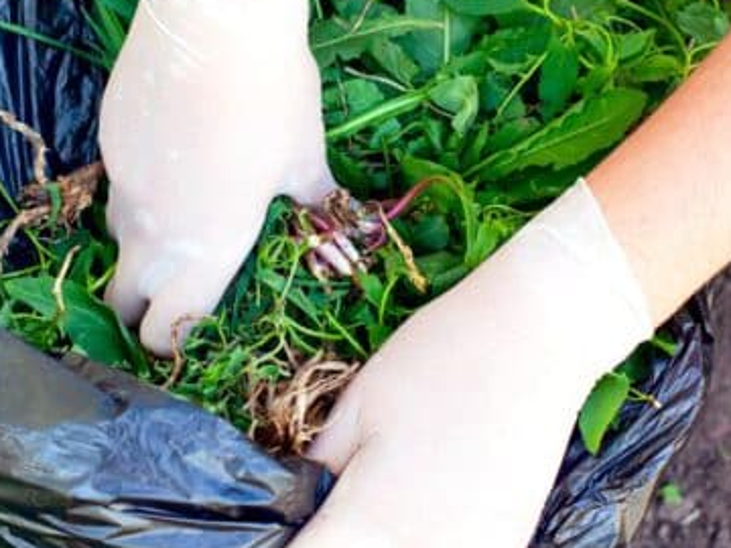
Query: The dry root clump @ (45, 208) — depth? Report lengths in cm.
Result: 89.4 centimeters
